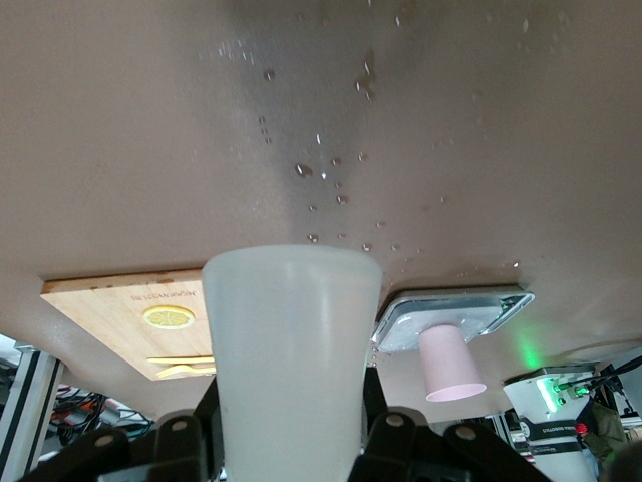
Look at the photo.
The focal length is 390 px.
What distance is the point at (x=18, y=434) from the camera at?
That's 53.1 cm.
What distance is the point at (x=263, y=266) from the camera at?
That's 11.7 cm.
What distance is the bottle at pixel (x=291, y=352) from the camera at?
That's 11.2 cm.
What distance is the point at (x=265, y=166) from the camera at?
That's 30.3 cm.
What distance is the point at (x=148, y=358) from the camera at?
That's 57.2 cm.
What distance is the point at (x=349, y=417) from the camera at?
That's 12.0 cm.
